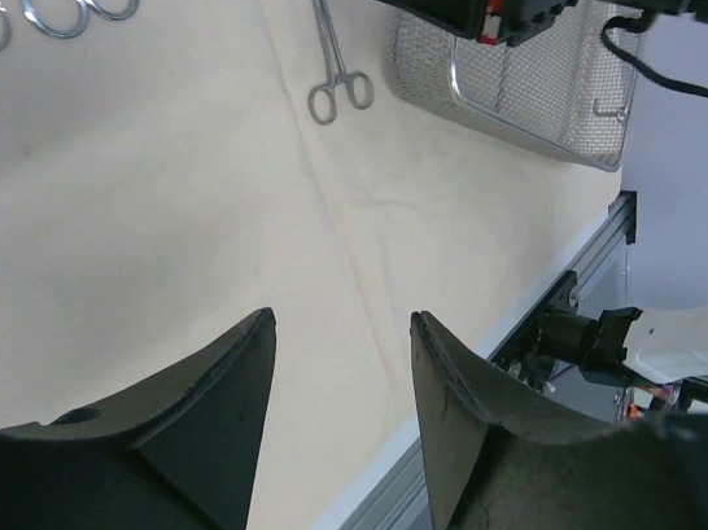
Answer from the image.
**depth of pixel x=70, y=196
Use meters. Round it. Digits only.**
0.25

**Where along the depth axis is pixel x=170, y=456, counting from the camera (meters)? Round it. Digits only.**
0.07

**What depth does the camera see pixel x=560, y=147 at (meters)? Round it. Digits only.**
0.48

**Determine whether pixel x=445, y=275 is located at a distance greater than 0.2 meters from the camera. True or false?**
True

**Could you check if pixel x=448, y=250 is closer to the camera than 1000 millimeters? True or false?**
True

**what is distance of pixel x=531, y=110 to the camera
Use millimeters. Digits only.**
534

